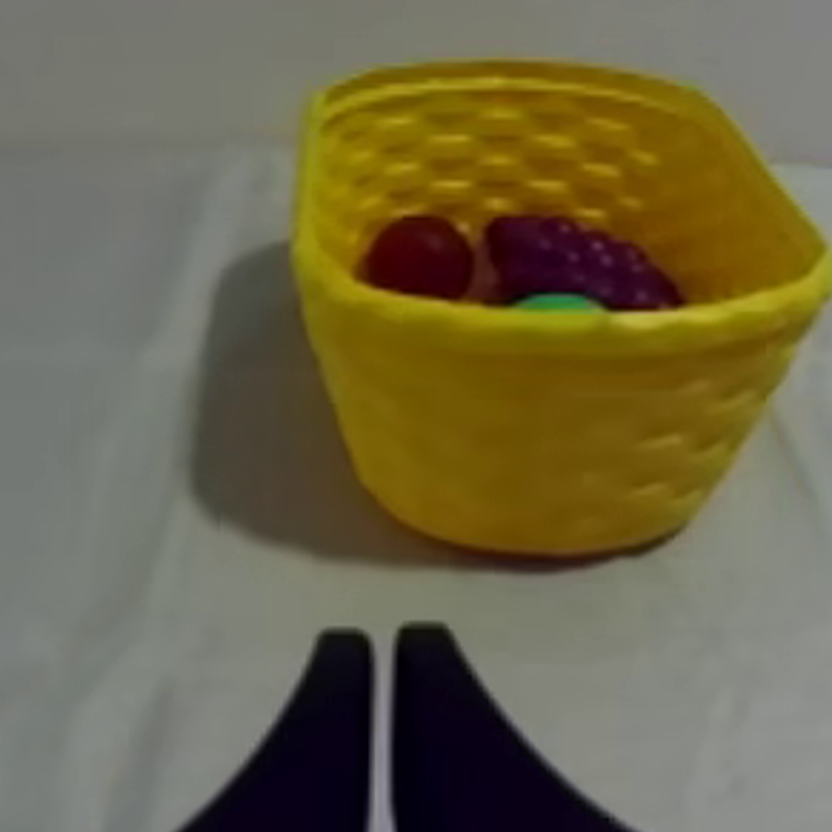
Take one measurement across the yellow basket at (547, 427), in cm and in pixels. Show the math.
Actual size ≈ 16.9 cm
Opposite edges: (301, 298), (813, 320)
Size in pixels = √((813 - 301)² + (320 - 298)²) = 512 px
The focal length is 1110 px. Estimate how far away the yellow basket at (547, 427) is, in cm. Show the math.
Depth = focal length × actual size / size in pixels = 1110 × 16.9 / 512 = 36.6 cm
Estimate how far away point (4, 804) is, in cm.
31.1
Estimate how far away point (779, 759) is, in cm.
31.2
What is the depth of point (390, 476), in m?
0.387
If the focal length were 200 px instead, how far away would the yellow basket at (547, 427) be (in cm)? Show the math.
Depth = focal length × actual size / size in pixels = 200 × 16.9 / 512 = 6.6 cm
